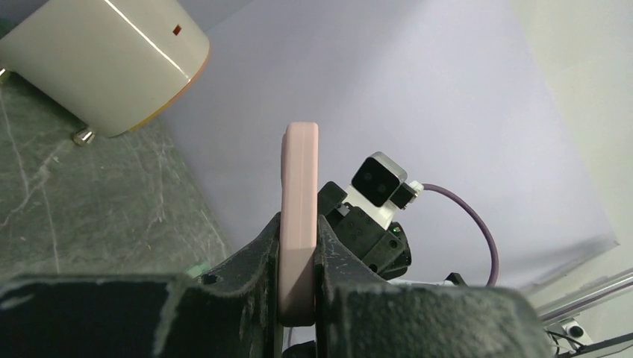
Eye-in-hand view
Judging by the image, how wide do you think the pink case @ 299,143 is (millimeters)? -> 12 millimeters.
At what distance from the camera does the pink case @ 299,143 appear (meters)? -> 0.115 meters.
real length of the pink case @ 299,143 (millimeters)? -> 69 millimeters.
